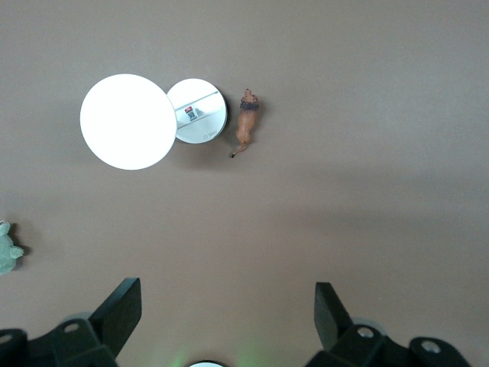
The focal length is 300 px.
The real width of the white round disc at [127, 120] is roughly 11.7 cm.
